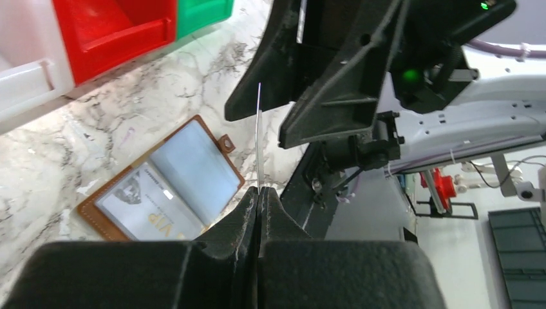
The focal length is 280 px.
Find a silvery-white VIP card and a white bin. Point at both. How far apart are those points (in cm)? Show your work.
Silvery-white VIP card: pixel (145, 207), depth ≈ 25.0 cm
White bin: pixel (37, 80), depth ≈ 18.2 cm
Gap in the image plane ≈ 10.4 cm
Depth gap = 25.0 − 18.2 = 6.8 cm
Total distance = √(gap in the image plane² + depth gap²) = √(10.4² + 6.8²) = 12.4 cm
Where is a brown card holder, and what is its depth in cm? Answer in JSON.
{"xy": [89, 212], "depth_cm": 21.8}
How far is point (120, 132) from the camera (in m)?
0.26
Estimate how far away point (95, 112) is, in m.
0.24
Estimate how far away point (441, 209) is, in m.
1.46
